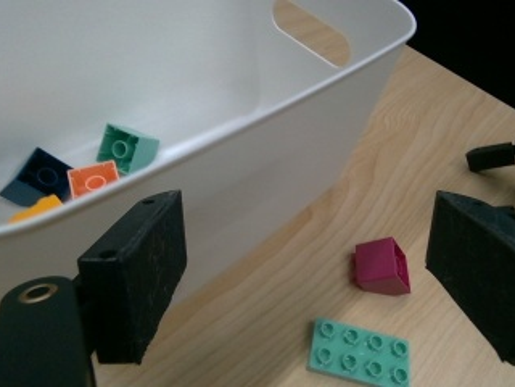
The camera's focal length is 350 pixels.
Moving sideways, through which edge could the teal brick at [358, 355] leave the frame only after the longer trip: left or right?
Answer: left
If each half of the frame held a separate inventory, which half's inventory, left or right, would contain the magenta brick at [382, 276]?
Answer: right
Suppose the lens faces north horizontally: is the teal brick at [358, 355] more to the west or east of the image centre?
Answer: east
